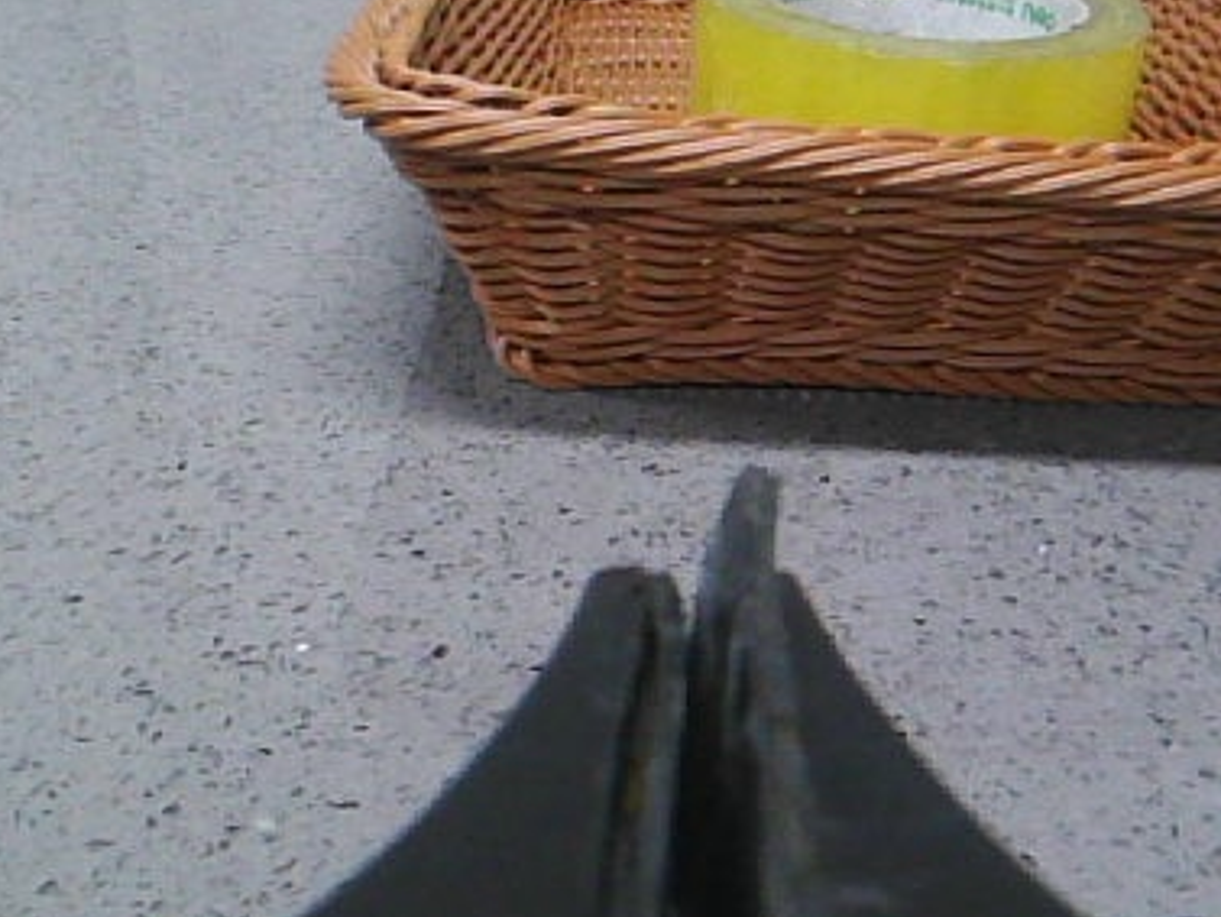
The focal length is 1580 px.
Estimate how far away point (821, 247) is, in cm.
29.1
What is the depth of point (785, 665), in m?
0.099
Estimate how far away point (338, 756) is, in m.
0.223
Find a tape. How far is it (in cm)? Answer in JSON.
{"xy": [969, 4], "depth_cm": 42.2}
